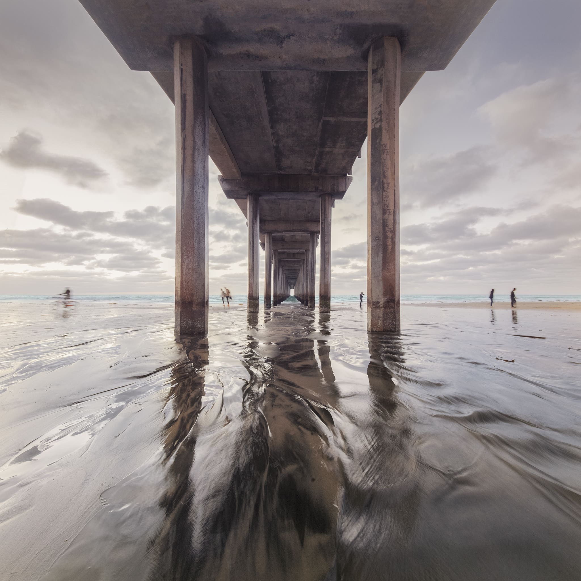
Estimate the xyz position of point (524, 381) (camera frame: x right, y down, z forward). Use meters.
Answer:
(2.00, 0.78, 2.27)

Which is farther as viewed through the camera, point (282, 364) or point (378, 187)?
point (378, 187)

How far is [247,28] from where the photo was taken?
19.1ft

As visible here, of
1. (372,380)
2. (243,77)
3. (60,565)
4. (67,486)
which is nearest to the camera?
(60,565)

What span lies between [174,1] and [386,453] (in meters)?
8.10

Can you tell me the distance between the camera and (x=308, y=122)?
10.5 metres

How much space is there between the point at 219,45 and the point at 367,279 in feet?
21.0

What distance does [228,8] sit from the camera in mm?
5398

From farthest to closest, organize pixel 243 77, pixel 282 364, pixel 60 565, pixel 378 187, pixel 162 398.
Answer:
pixel 243 77 > pixel 378 187 > pixel 282 364 > pixel 162 398 > pixel 60 565

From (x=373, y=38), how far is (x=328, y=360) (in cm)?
723

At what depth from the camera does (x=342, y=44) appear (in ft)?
20.0

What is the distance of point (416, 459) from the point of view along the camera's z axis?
46.6 inches

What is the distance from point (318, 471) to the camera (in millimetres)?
1100

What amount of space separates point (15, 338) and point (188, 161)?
4.65 metres

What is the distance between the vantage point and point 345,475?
107 centimetres

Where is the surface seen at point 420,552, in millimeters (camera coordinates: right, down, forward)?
(365, 740, 750)

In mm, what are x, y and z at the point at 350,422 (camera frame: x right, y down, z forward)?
(346, 761, 1531)

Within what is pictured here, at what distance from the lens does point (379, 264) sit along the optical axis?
590 cm

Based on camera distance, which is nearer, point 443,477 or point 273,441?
point 443,477

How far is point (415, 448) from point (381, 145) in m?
6.15

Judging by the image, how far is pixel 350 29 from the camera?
5.80 meters

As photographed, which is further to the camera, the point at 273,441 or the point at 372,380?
the point at 372,380

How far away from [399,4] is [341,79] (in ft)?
10.4
